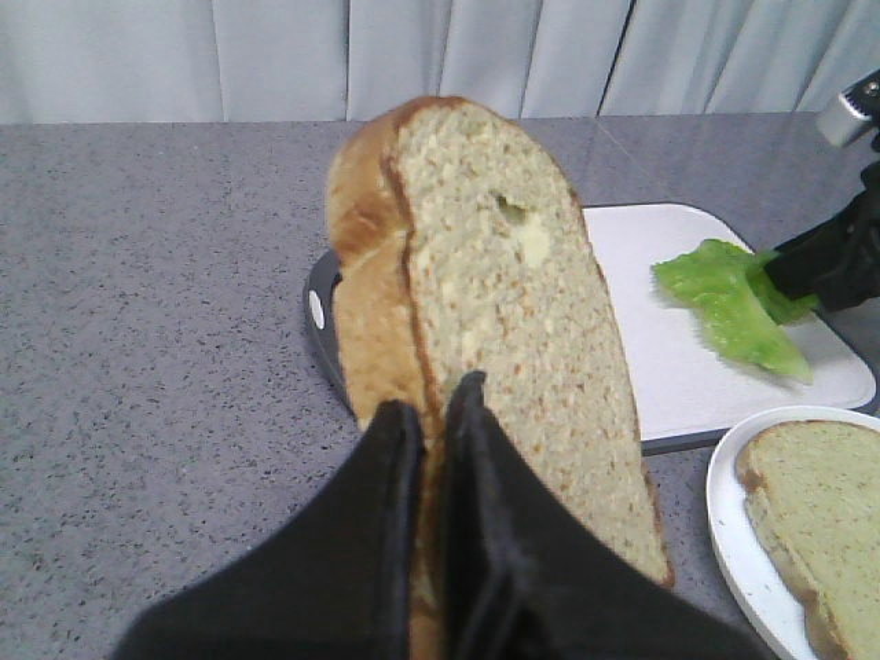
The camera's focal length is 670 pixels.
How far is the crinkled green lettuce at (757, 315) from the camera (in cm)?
45.9
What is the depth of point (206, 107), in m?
0.628
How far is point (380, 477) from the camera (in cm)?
9.1
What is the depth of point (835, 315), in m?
0.508
